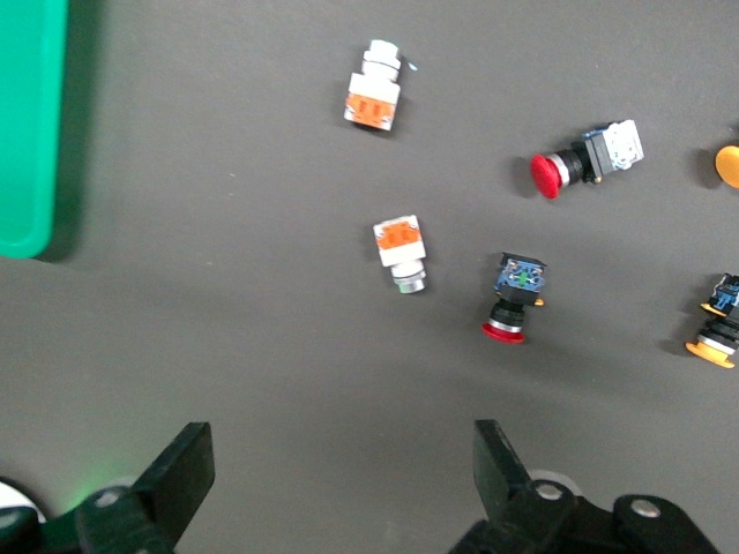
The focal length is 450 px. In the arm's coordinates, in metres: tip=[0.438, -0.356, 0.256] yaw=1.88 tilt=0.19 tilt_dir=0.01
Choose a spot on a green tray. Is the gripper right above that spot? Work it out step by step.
Green tray: pixel (31, 23)
Going straight down, the gripper lands at: (377, 273)
Gap right in the image ~ -0.282 m
Gap up in the image ~ 0.215 m
Image right, in the arm's axes = (cos(yaw), sin(yaw)) = (cos(1.88), sin(1.88)) = (-0.304, 0.953)
Image up, in the arm's axes = (-sin(yaw), cos(yaw)) = (-0.953, -0.304)
Move = gap right * image right + gap up * image up = -0.282 * (-0.304, 0.953) + 0.215 * (-0.953, -0.304) = (-0.119, -0.334) m
Target = tip + move = (0.438, -0.356) + (-0.119, -0.334) = (0.319, -0.690) m
Length of the move = sqrt((-0.119)**2 + (-0.334)**2) = 0.355 m
Lined up (within 0.02 m)? 0.355 >= 0.02, so no
